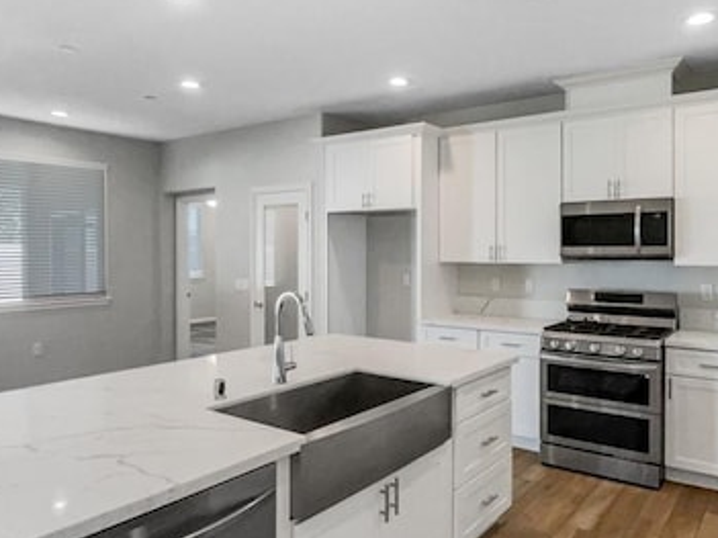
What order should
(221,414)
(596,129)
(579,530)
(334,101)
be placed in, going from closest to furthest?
(221,414) → (579,530) → (596,129) → (334,101)

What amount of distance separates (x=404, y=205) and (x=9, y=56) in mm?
2815

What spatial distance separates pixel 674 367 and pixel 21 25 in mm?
4228

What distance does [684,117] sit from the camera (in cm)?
405

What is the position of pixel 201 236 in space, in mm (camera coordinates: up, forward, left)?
(393, 8571, 2077)

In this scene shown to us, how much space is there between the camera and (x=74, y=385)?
246 cm

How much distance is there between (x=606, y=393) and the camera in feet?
12.8

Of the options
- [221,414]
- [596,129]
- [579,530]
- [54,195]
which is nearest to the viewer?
[221,414]

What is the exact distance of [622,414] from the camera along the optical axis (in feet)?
12.6

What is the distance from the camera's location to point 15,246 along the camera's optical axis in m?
6.17

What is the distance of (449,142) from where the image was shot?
516 centimetres

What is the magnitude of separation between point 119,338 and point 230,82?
11.1 feet

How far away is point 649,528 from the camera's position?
313 centimetres

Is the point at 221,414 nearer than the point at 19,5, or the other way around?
the point at 221,414

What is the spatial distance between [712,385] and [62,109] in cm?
549

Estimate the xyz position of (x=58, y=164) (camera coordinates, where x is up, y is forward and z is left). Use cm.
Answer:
(99, 648, 294)

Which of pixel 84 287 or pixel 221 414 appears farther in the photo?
pixel 84 287

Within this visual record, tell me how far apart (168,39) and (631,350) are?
3323mm

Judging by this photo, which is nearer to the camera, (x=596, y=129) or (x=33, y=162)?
(x=596, y=129)

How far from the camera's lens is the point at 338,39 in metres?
3.88

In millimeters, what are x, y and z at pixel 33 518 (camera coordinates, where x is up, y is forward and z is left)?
(-494, 1209, 639)

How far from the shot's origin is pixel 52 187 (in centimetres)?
644

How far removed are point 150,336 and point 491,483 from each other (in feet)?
16.8
